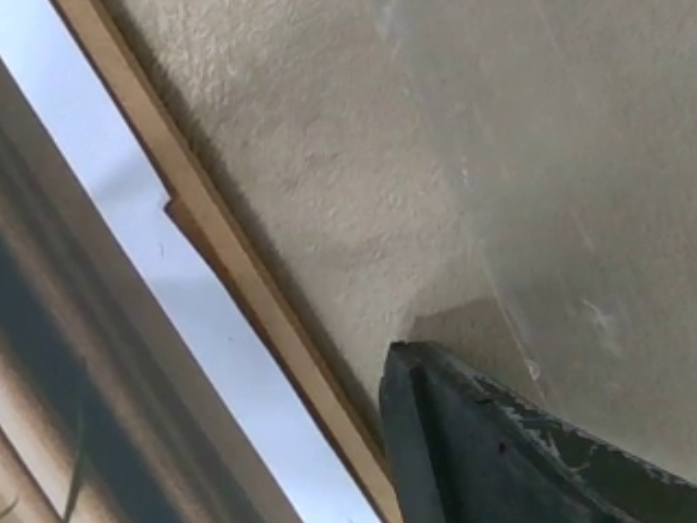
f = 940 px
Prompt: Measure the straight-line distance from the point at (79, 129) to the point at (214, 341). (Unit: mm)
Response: Looks like 44 mm.

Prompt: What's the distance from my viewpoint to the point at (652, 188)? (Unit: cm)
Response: Approximately 12.9 cm.

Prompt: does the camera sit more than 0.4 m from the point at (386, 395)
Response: No

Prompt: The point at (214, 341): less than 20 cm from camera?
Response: Yes

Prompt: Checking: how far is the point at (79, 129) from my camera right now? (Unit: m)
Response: Estimated at 0.155 m.

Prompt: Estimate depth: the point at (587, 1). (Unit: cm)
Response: I'd say 12.1 cm.

